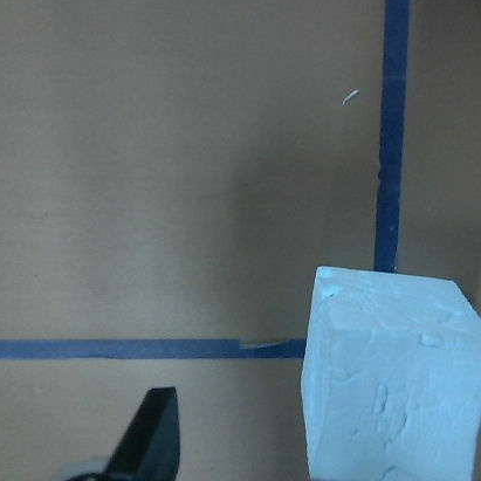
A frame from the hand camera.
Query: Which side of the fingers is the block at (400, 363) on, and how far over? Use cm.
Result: right by 2.1cm
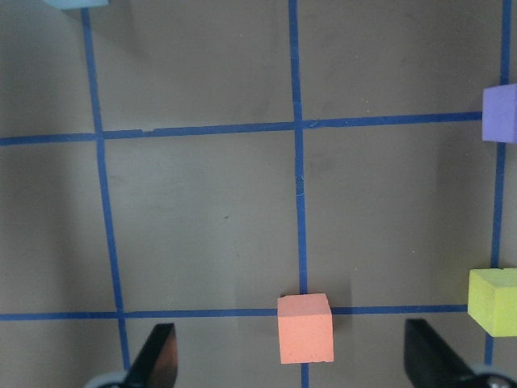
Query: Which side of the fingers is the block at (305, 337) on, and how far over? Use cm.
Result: right by 3.9cm
